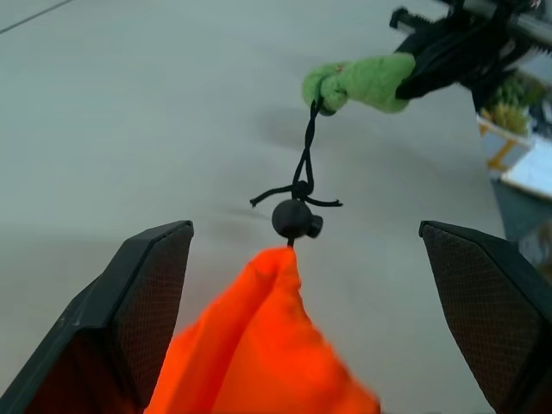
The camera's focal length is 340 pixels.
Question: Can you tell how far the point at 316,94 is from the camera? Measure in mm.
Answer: 193

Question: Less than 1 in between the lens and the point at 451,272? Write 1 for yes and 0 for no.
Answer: 0

